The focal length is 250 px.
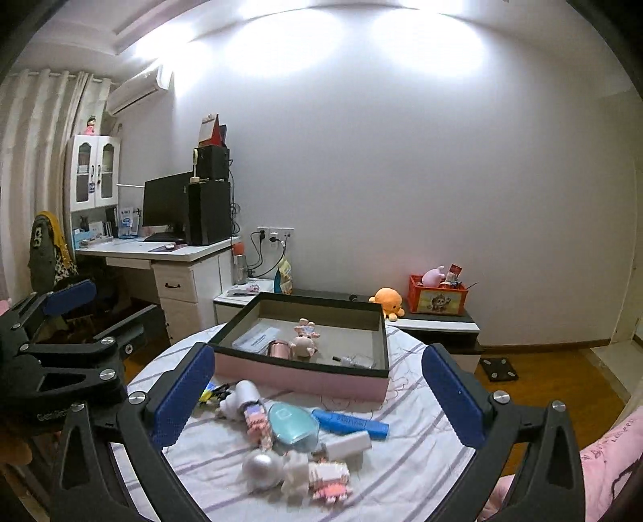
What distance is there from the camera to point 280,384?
341 mm

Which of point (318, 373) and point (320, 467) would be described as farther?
point (318, 373)

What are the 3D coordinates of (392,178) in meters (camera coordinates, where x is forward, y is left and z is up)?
(1.309, -0.439, 0.564)

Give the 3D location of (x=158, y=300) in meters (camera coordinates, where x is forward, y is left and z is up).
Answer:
(1.974, 1.479, -0.230)

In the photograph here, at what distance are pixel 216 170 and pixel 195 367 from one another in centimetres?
144.2

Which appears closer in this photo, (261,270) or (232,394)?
(232,394)

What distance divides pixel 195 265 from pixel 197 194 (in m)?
0.40

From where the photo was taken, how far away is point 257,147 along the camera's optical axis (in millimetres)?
1398

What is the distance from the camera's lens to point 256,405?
25.9 centimetres

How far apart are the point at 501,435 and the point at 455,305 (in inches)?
54.61

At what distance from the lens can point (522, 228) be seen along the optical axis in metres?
1.20

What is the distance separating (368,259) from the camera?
1.47m

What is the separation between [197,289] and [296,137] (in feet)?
3.44

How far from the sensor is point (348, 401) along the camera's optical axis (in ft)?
1.06

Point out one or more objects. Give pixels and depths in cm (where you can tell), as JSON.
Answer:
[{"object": "blue tube", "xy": [349, 422], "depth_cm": 27.1}, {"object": "teal case", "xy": [292, 422], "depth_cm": 25.4}, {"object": "clear bottle", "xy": [355, 359]}, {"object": "silver ball", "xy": [263, 467], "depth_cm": 18.1}, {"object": "pink box", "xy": [305, 379], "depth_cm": 33.0}]

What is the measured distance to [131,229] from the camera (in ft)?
5.63

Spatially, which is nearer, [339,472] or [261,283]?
[339,472]

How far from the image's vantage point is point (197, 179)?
119.3cm
